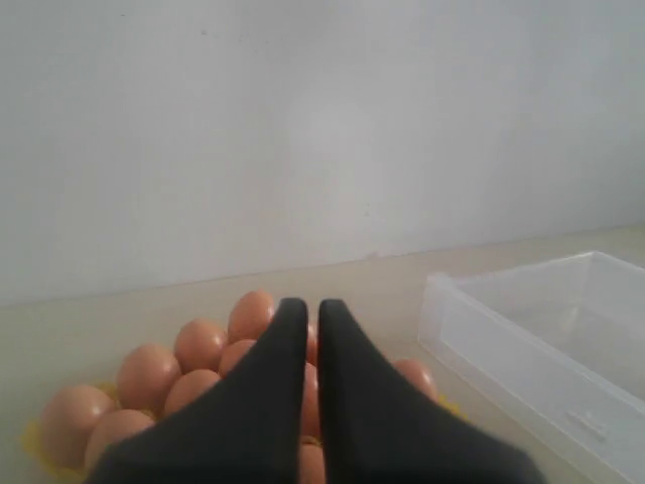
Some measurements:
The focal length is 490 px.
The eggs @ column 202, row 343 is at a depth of 36.7 centimetres.
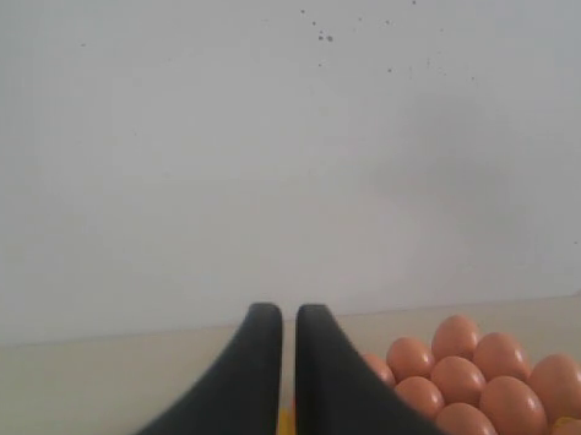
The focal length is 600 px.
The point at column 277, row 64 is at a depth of 62.8 centimetres.
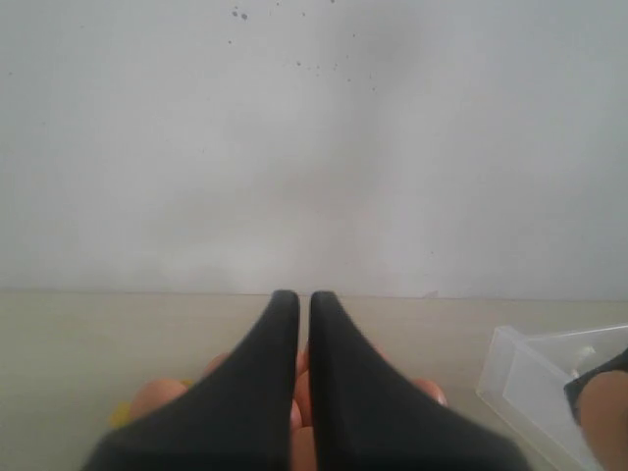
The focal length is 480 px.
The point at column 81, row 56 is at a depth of 47.5 centimetres.
